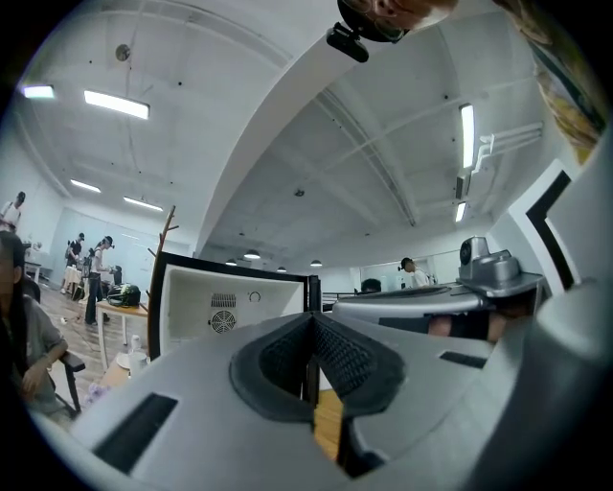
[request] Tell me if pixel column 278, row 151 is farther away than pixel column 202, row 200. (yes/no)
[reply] no
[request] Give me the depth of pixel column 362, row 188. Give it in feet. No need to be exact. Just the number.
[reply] 10
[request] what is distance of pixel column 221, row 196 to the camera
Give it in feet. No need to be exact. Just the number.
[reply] 5
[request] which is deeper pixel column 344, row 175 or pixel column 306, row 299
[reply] pixel column 344, row 175
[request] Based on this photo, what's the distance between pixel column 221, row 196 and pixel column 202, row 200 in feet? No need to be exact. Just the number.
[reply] 10
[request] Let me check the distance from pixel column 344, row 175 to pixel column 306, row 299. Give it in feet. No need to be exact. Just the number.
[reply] 10
